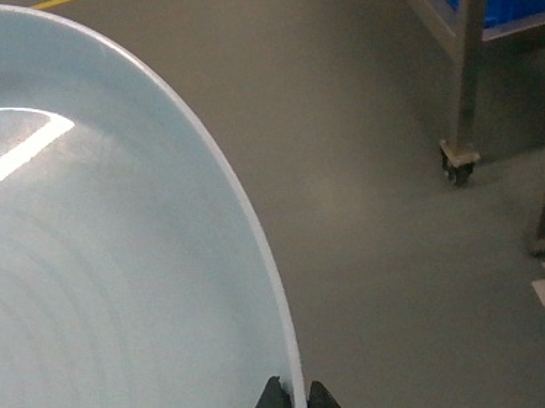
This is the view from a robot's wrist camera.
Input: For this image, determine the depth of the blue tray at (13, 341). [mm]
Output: 126 mm from the camera.
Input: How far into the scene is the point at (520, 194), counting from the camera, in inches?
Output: 56.6 in, roughly.
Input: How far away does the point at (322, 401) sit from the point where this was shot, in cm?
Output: 8.5 cm or so.
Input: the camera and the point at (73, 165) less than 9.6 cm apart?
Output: No
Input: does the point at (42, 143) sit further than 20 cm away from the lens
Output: No
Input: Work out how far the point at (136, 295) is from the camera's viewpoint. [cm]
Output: Depth: 11.8 cm.
